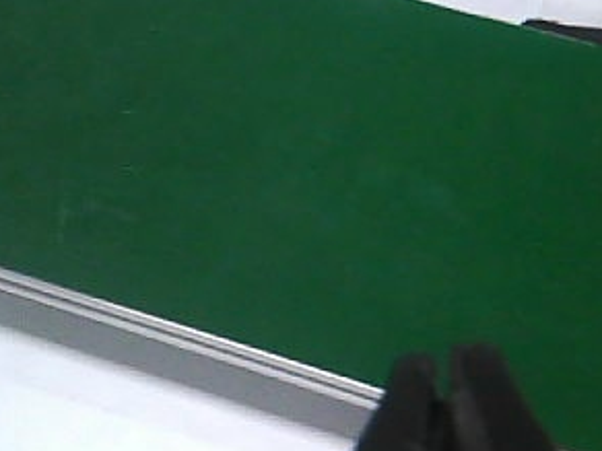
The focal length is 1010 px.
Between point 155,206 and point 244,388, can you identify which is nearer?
point 155,206

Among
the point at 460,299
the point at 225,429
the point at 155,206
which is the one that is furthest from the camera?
the point at 225,429

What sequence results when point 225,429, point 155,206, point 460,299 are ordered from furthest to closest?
point 225,429
point 155,206
point 460,299

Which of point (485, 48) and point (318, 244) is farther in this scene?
point (485, 48)

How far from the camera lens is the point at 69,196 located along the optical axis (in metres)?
0.352

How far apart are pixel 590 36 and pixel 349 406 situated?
17.3 cm

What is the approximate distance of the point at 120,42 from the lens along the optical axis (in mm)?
379

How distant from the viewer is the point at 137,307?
33.2 centimetres

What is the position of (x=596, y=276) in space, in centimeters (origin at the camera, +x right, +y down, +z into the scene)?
(9.5, 1.7, 32.0)

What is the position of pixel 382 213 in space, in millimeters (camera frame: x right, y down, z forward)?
(27, -4, 338)

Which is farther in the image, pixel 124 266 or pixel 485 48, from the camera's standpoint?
pixel 485 48

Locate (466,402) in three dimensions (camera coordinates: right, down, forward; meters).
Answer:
(0.016, 0.017, 0.098)

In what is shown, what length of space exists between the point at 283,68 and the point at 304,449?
0.138 meters

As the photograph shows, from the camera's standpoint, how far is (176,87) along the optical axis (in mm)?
368

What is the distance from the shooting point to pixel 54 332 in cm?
40.7

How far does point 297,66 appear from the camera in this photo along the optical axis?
367 millimetres

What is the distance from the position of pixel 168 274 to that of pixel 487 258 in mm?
103

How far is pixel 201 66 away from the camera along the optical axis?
371 millimetres

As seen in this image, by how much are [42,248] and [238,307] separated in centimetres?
6.7

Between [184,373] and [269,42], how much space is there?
127 mm

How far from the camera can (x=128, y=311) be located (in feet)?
1.094

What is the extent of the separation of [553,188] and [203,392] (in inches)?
5.97

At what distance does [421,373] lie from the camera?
0.106 m
